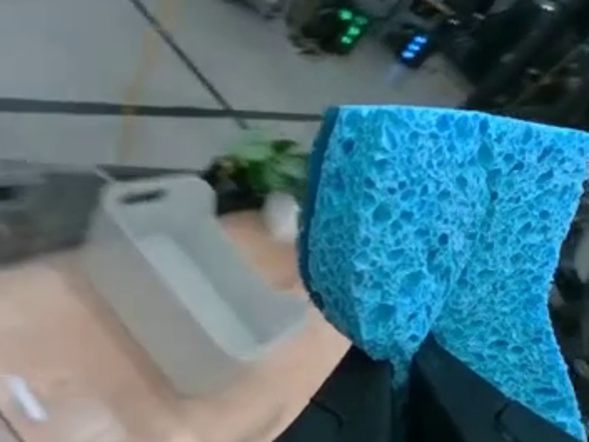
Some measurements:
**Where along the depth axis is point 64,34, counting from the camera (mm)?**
2497

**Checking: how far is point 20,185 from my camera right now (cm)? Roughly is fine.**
40

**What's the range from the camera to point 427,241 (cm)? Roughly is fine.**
9

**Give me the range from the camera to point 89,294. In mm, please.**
493

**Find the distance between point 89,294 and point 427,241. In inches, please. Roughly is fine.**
18

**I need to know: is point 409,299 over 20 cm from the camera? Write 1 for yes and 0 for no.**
0

